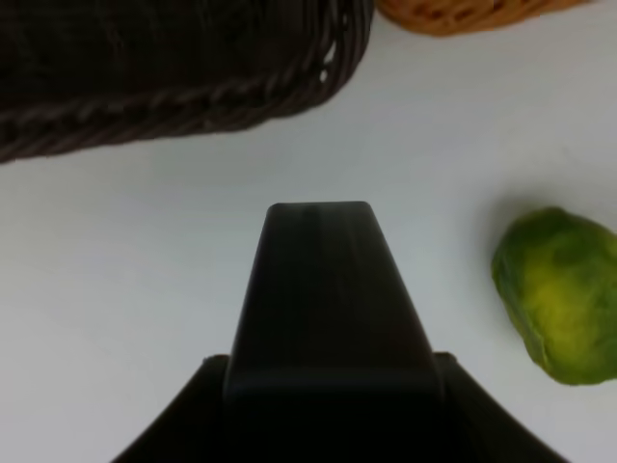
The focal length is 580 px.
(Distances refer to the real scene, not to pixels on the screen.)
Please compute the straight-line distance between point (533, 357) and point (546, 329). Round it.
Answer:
2 cm
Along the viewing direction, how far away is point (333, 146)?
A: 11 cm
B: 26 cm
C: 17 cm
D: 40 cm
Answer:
B
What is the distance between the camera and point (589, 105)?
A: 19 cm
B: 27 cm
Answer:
B
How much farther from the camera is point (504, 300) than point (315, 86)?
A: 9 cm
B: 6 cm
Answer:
A
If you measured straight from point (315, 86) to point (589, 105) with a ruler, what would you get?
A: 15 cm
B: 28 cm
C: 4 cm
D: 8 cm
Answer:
A
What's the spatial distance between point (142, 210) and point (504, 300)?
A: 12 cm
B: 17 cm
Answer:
B
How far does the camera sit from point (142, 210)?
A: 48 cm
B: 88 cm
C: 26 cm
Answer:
C
